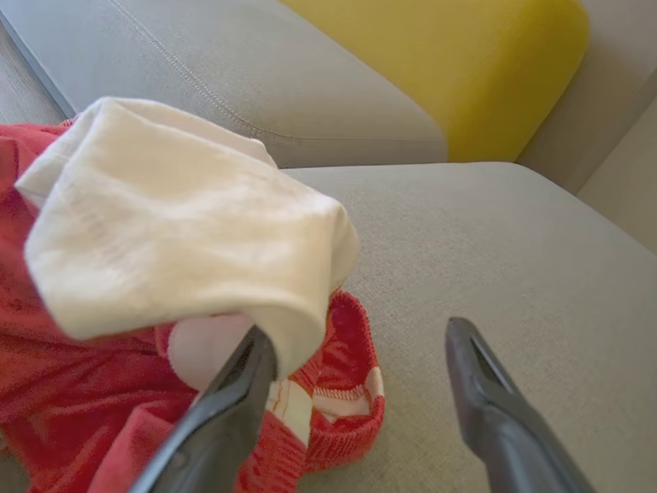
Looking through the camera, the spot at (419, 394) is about 237 mm away.
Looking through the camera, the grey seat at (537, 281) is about 392 mm away.
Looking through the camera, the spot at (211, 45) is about 614 mm away.
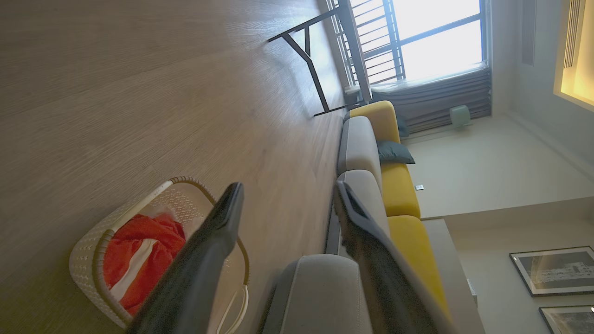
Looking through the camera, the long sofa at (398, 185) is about 2382 mm away.
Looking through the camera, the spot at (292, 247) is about 1048 mm away.
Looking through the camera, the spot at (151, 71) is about 579 mm away.
